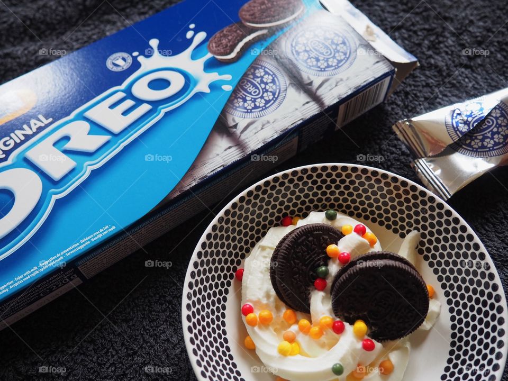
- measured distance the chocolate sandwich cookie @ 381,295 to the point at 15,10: 31.8 centimeters
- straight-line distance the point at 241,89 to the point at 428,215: 12.6 centimeters
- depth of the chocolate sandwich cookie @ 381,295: 34.1 centimeters
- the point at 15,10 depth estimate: 49.7 centimeters
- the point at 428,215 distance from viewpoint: 37.1 centimeters
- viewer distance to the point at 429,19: 48.0 centimeters
